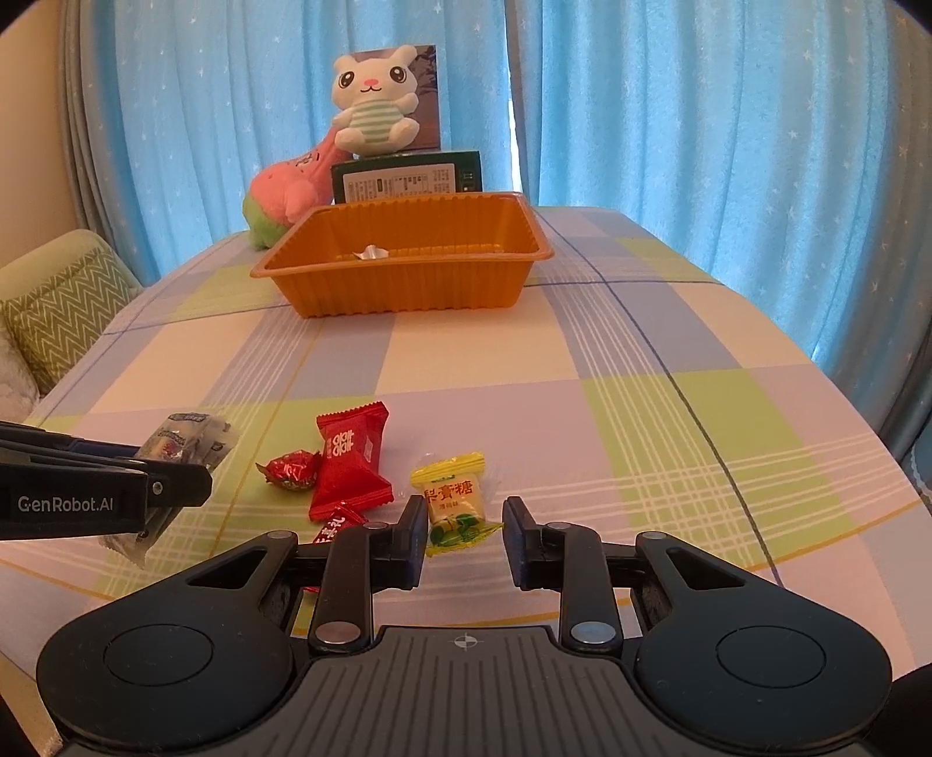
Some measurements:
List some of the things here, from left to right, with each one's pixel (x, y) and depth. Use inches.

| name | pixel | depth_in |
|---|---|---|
| pink plush toy | [282, 193] | 22.7 |
| red candy packet | [296, 470] | 8.8 |
| red candy packet | [342, 517] | 7.8 |
| red candy packet | [349, 477] | 8.5 |
| white plush toy | [374, 97] | 19.3 |
| dark green box | [409, 174] | 20.9 |
| yellow candy packet | [451, 489] | 6.1 |
| orange plastic basket | [476, 250] | 20.5 |

